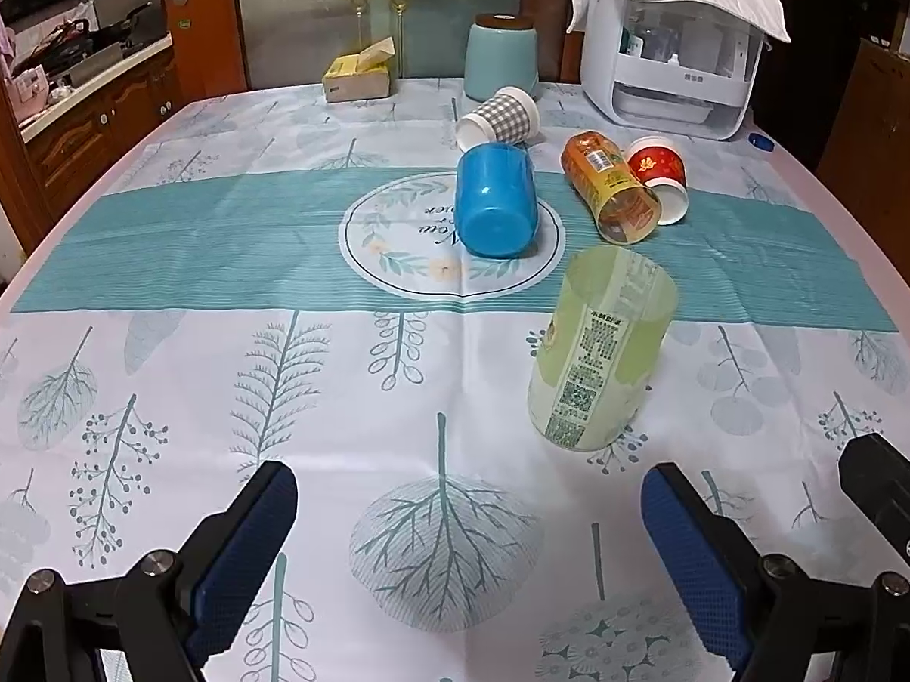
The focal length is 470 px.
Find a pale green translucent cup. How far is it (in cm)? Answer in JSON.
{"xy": [598, 353], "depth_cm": 20.8}
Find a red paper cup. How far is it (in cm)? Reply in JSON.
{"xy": [653, 158], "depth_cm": 41.6}
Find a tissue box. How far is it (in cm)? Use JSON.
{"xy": [354, 77], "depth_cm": 61.5}
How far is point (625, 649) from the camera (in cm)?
18.7
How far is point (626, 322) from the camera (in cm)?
19.3
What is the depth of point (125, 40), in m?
1.232
